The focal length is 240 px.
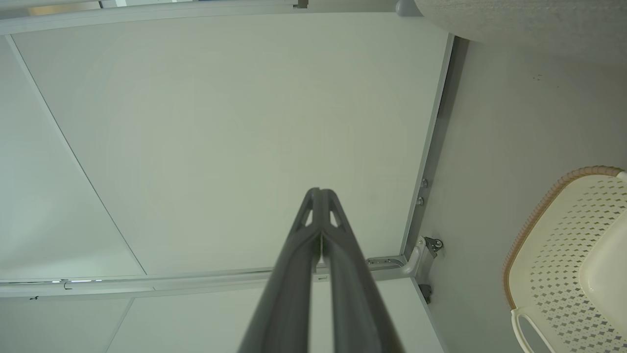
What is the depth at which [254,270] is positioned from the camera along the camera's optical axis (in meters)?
1.083

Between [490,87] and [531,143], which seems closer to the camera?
[531,143]

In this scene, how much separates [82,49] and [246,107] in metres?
0.449

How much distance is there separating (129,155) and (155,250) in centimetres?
44.3

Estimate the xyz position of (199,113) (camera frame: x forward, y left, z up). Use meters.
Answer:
(0.718, 0.343, 0.187)

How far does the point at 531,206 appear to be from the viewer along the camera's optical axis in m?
0.522

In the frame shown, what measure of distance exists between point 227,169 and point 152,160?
0.242m

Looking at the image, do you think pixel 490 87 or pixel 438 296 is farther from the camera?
pixel 438 296

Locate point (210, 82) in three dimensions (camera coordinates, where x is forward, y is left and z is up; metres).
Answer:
(0.678, 0.292, 0.265)

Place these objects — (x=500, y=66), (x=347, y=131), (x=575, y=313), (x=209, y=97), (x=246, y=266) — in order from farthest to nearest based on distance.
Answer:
1. (x=246, y=266)
2. (x=347, y=131)
3. (x=209, y=97)
4. (x=500, y=66)
5. (x=575, y=313)

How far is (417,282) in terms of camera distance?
1.020 m

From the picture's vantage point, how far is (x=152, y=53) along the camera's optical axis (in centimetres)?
63.1

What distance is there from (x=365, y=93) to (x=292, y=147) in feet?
0.921

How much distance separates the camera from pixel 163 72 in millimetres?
656

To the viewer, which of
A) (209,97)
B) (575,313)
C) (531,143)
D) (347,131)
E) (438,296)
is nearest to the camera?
(575,313)

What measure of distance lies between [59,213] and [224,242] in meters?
0.612

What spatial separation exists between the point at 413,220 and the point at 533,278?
64.9 centimetres

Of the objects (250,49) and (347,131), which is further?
(347,131)

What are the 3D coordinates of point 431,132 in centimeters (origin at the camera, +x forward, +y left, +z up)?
(79.9, -39.4, 14.4)

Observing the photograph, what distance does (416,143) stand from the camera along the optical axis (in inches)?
32.23

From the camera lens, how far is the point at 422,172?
87.9cm

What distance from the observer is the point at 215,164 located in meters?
0.808

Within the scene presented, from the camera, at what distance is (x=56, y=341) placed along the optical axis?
818mm
